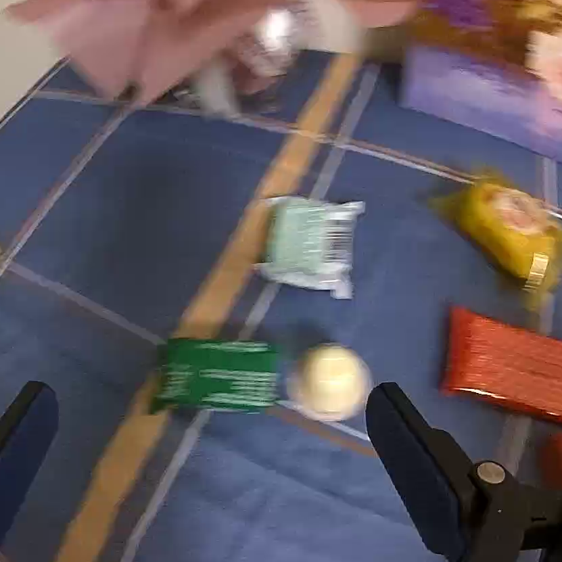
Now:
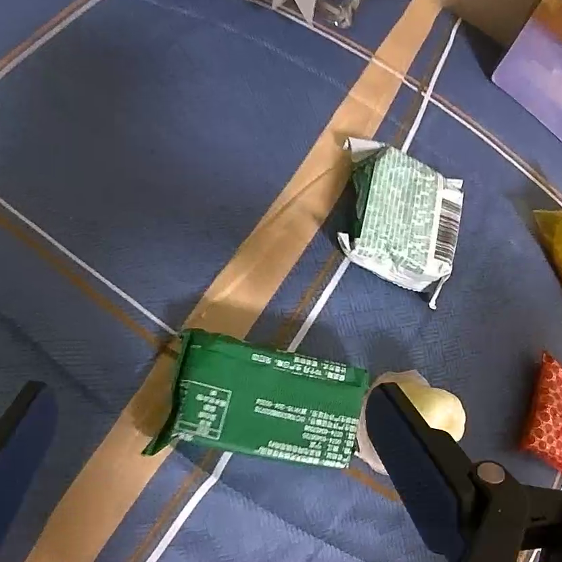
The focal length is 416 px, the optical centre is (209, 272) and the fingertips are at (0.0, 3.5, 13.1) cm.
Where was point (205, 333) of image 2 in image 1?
[175, 336]
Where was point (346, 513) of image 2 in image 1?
[294, 451]
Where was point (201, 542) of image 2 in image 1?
[191, 476]
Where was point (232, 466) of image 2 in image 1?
[210, 420]
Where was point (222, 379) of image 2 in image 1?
[185, 359]
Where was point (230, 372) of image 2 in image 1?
[190, 355]
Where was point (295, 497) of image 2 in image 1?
[251, 439]
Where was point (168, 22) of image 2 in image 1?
[147, 148]
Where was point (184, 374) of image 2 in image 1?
[164, 362]
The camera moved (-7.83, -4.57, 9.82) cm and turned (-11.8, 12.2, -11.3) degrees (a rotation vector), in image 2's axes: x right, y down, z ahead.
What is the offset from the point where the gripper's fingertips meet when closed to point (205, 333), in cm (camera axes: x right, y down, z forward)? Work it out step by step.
In image 1: (175, 336)
Lens distortion: small
Corrected for the turn = (175, 336) rotated by (11.8, -12.2, 11.3) degrees = (80, 234)
Disparity in x = 80 - 205 = -125 px
Pixels from centre = 80 - 209 = -129 px
Depth = (focal length × move right - pixels from centre × move ahead) / disparity = (416 × (-7.83) - (-129) × 9.82) / (-125) = (-3257.28 - (-1266.78)) / (-125) = -1990.5 / (-125) = 15.9 cm
Right of the camera = (x - centre x) × depth / focal length = (205 - 209) × 15.9 / 416 = -0.2 cm
Down from the camera = (y - centre y) × depth / focal length = (333 - 272) × 15.9 / 416 = 2.3 cm
From the fingertips = (right, down, depth) - fingertips = (-0.2, 2.3, 15.9) - (0.0, 3.5, 13.1) = (-0.2, -1.2, 2.8) cm
Would the fingertips close on that exact spot? no
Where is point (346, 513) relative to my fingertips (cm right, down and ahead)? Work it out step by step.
In image 1: (294, 451)
Lens distortion: too large to triangulate
Depth by eye ≈ 15.4 cm
Right of the camera ≈ 6.1 cm
Down from the camera ≈ 10.6 cm
From the fingertips = (right, down, depth) - fingertips = (6.1, 10.6, 15.4) - (0.0, 3.5, 13.1) = (6.1, 7.1, 2.3) cm
Would the fingertips close on that exact spot? no
